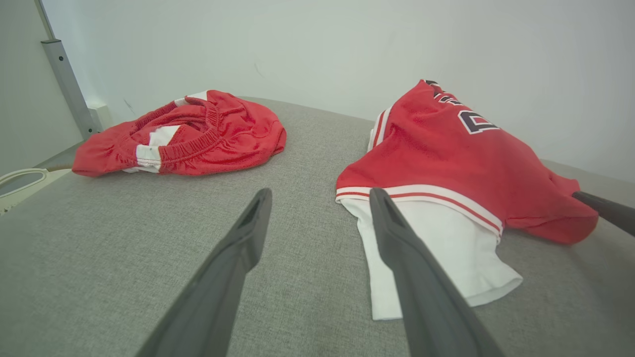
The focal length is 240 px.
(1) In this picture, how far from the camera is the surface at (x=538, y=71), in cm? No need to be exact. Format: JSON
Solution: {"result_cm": 51}
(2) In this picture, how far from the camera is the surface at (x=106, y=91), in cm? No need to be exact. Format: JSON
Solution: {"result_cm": 78}
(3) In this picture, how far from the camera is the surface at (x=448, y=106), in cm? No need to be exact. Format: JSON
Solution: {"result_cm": 25}
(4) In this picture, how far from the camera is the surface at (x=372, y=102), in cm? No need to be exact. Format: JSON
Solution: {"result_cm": 63}
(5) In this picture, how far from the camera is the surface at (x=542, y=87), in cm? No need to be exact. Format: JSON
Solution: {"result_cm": 53}
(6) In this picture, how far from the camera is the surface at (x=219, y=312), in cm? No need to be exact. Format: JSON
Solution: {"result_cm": 6}
